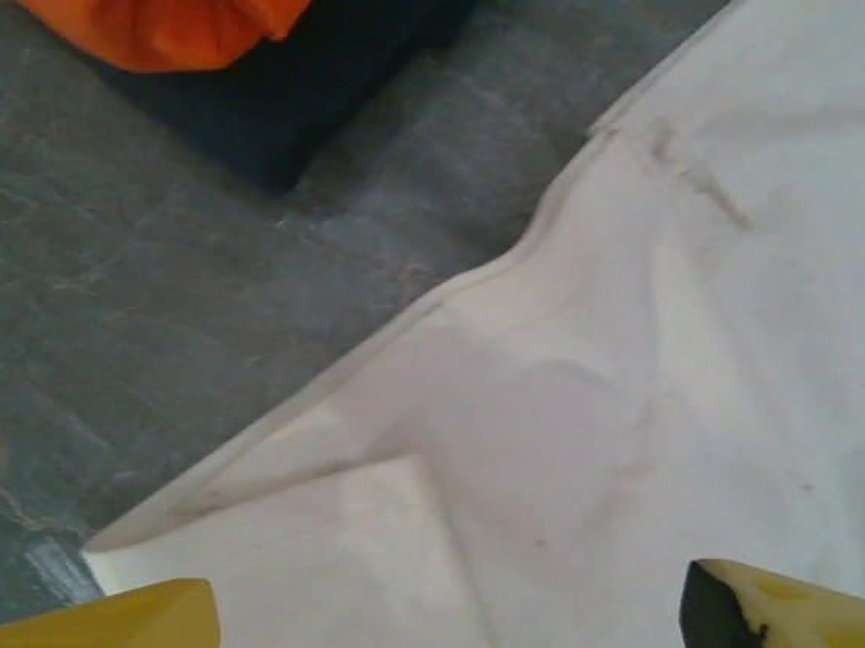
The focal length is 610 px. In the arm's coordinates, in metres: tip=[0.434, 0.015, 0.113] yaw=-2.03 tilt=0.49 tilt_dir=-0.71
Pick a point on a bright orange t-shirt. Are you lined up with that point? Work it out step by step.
Bright orange t-shirt: at (134, 34)
Where the gripper would land: (411, 484)
Gap right in the picture: about -0.058 m
Gap up in the picture: about 0.106 m
Picture right, in the arm's axes = (cos(yaw), sin(yaw)) = (cos(-2.03), sin(-2.03)) = (-0.443, -0.896)
Picture up, in the arm's axes = (-sin(yaw), cos(yaw)) = (0.896, -0.443)
Move = gap right * picture right + gap up * picture up = -0.058 * (-0.443, -0.896) + 0.106 * (0.896, -0.443) = (0.121, 0.005) m
New position = tip + move = (0.434, 0.015) + (0.121, 0.005) = (0.555, 0.020) m
Length of the move = sqrt(0.121^2 + 0.005^2) = 0.121 m
Lined up (within 0.02 m)? 0.121 >= 0.02, so no
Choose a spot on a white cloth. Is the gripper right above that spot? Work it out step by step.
White cloth: at (690, 372)
Where the gripper would land: (411, 484)
Gap right in the picture: about 0.093 m
Gap up in the picture: about 0.035 m
Picture right, in the arm's axes = (cos(yaw), sin(yaw)) = (cos(-2.03), sin(-2.03)) = (-0.443, -0.896)
Picture up, in the arm's axes = (-sin(yaw), cos(yaw)) = (0.896, -0.443)
Move = gap right * picture right + gap up * picture up = 0.093 * (-0.443, -0.896) + 0.035 * (0.896, -0.443) = (-0.010, -0.099) m
New position = tip + move = (0.434, 0.015) + (-0.010, -0.099) = (0.424, -0.084) m
Length of the move = sqrt((-0.010)^2 + (-0.099)^2) = 0.100 m
Lined up (within 0.02 m)? 0.100 >= 0.02, so no
